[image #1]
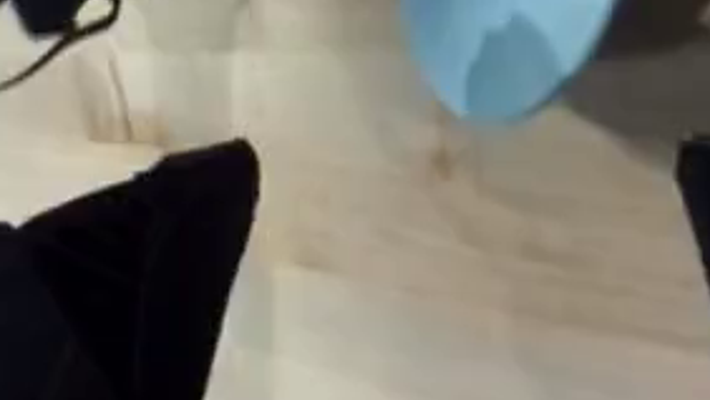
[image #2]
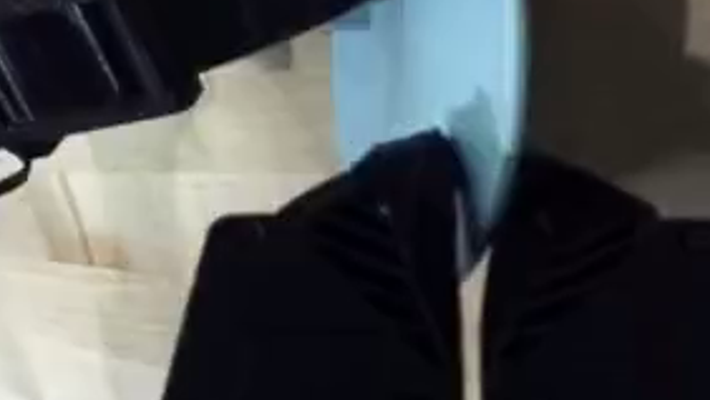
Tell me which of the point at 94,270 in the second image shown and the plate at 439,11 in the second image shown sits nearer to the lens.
the plate at 439,11 in the second image shown
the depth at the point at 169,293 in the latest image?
40.3 cm
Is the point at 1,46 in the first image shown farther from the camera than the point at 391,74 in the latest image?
yes
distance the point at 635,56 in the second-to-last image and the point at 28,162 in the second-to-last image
40.0 cm
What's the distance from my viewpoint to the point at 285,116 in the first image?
37.2 cm
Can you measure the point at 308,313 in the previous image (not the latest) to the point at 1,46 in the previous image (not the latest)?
25.9 cm
